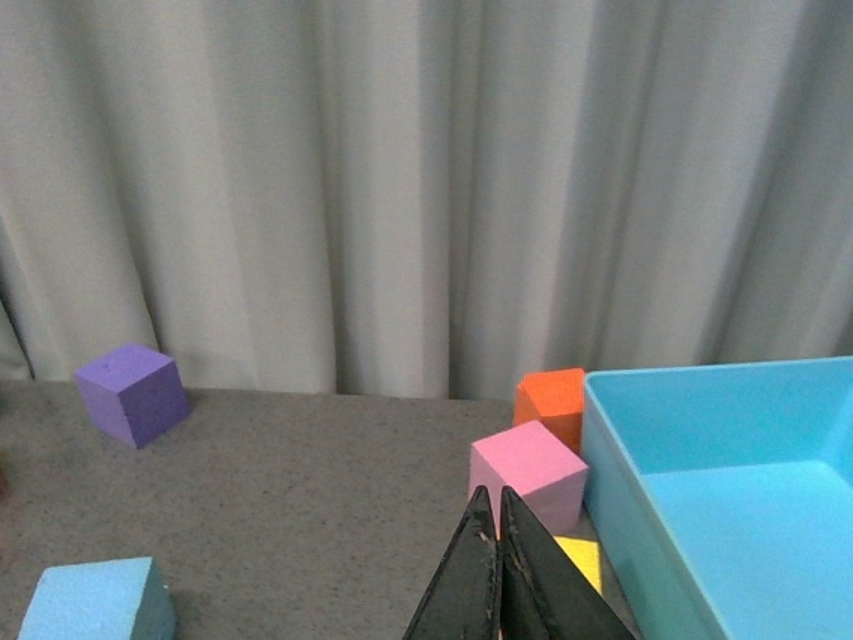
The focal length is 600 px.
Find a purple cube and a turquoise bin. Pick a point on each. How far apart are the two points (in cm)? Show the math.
Purple cube: pixel (131, 389), depth ≈ 48.9 cm
Turquoise bin: pixel (748, 489), depth ≈ 47.3 cm
Offset in the image plane ≈ 50.5 cm
Depth offset = 48.9 - 47.3 = 1.6 cm
Distance = sqrt(offset in the image plane^2 + depth offset^2) = sqrt(50.5^2 + 1.6^2) = 50.5 cm
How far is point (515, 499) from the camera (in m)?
0.095
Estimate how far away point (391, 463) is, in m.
0.499
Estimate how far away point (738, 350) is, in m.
0.614
